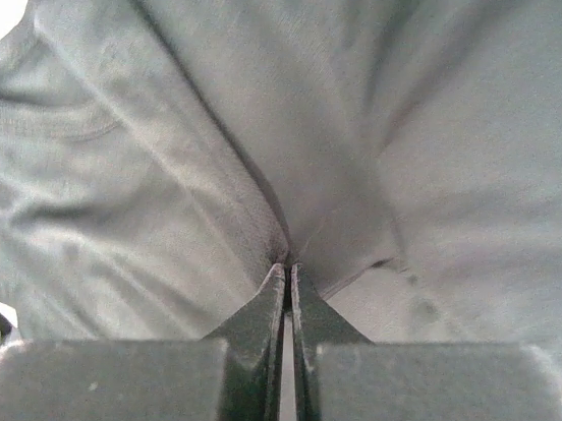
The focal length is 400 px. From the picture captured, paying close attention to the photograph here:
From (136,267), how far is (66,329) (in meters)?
0.09

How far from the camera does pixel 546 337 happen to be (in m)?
0.14

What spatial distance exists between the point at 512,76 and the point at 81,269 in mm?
218

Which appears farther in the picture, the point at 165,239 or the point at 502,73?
the point at 165,239

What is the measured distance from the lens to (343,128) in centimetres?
14.1

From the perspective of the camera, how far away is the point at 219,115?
15.7 centimetres

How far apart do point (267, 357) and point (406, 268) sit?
0.302 ft

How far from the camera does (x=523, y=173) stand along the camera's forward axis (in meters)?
0.12

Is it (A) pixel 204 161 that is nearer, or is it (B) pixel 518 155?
(B) pixel 518 155

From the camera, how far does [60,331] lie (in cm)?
25.4

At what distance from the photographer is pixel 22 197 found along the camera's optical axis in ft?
0.69

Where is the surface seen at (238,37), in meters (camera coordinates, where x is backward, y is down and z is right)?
(-0.143, -0.061, -0.015)

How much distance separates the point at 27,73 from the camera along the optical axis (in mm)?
184

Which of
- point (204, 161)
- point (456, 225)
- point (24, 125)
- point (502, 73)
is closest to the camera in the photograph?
point (502, 73)

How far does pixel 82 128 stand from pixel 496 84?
0.17m

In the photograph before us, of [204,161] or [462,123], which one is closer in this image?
[462,123]

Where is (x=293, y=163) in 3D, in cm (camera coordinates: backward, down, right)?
(-15.4, -1.8, 0.5)

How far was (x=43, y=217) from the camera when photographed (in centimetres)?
21.0

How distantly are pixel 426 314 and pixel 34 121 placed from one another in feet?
0.63

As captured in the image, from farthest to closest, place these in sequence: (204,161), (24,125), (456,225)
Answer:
(24,125), (204,161), (456,225)

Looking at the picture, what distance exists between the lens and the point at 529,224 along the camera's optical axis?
128mm

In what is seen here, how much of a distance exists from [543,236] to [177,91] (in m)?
0.14

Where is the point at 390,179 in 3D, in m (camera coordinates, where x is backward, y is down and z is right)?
(-0.141, -0.011, 0.039)
